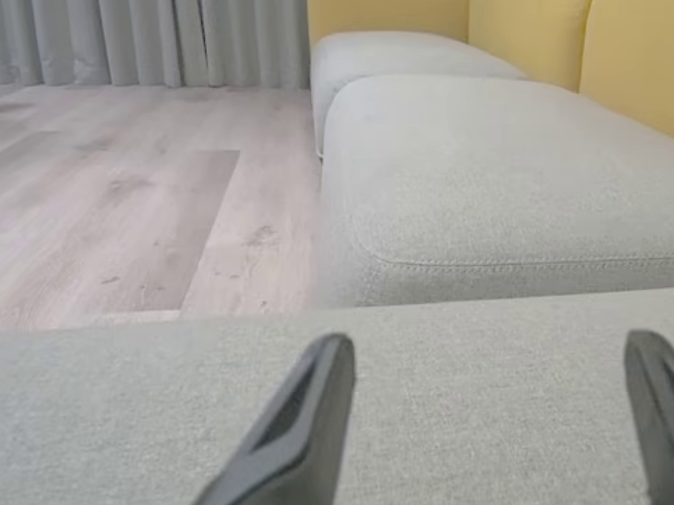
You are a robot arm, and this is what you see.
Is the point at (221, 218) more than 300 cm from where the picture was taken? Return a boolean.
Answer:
False
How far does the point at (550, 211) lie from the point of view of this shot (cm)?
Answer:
From the viewpoint of this photo, the point at (550, 211) is 63.7 cm away.
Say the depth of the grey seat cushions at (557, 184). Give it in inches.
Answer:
The camera sees the grey seat cushions at (557, 184) at a depth of 27.1 in.
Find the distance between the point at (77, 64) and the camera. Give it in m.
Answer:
Along the camera's viewing axis, the point at (77, 64) is 3.561 m out.
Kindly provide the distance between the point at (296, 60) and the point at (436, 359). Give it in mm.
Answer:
The estimated distance from the point at (436, 359) to the point at (296, 60) is 3388 mm.
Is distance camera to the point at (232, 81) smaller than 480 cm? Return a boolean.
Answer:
True
